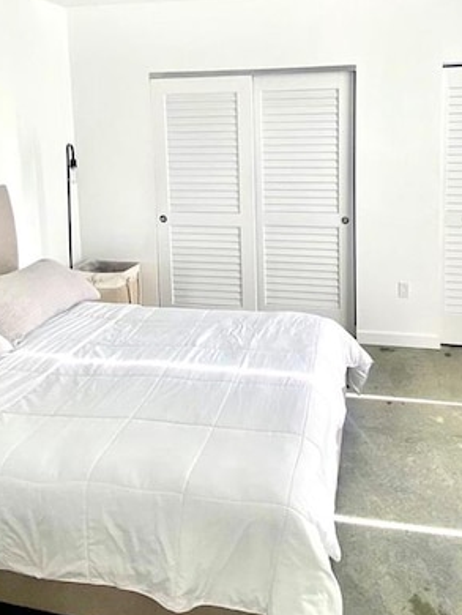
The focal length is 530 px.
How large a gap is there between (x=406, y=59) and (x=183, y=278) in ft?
7.43

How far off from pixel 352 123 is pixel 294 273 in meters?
1.16

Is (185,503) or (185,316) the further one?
(185,316)

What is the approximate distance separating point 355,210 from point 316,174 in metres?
0.38

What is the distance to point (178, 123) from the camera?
3715 mm

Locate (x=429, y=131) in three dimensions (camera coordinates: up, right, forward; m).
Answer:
(1.17, 1.32, 3.26)

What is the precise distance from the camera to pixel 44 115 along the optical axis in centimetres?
350

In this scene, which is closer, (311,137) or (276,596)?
(276,596)

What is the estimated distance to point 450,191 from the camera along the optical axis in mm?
3391

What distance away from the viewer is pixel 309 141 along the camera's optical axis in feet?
11.6

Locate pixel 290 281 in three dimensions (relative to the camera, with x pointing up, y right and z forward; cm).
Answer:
(23, 45, 393)

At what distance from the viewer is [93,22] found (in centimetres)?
355

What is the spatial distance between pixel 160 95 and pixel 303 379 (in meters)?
2.50

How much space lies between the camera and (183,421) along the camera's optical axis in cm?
189

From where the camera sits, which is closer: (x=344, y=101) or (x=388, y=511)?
(x=388, y=511)

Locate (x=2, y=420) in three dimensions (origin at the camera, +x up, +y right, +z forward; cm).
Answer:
(-34, -76, 195)

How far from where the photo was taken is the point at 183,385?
2142 millimetres

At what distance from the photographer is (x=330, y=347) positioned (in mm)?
2452

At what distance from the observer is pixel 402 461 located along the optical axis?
8.76 ft

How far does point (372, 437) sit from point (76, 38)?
130 inches

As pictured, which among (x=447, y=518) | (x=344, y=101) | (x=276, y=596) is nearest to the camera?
(x=276, y=596)

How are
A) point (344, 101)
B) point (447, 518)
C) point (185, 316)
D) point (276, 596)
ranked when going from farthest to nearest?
point (344, 101) → point (185, 316) → point (447, 518) → point (276, 596)

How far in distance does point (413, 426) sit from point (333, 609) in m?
1.51
